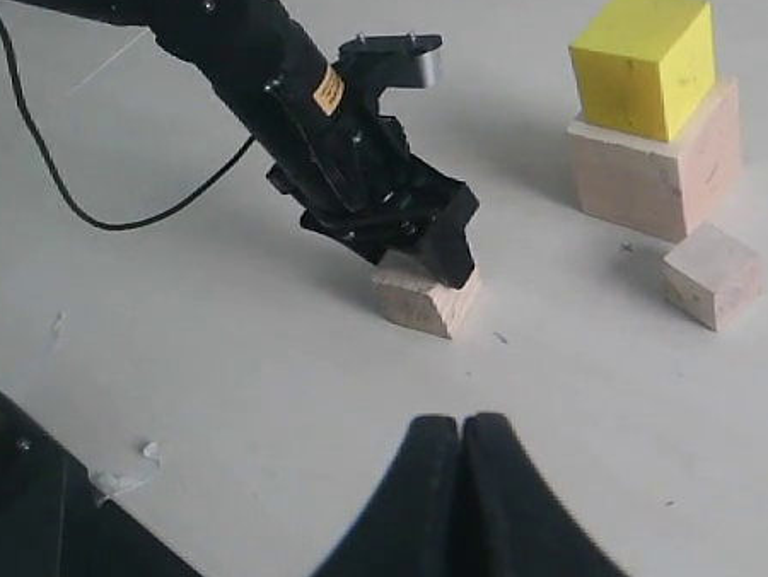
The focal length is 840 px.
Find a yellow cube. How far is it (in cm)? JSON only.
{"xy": [644, 55], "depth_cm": 47.6}
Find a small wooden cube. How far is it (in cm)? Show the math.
Location: (712, 272)
Endpoints: (680, 242), (742, 310)
Size in the image = sqrt((742 - 680)**2 + (310 - 242)**2) = 92 px
Actual size ~ 5.4 cm
Distance = focal length * actual size / size in the image = 840 * 5.4 / 92 = 49.3 cm
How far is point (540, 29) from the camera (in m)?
0.766
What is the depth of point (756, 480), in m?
0.440
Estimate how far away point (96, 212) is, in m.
0.779
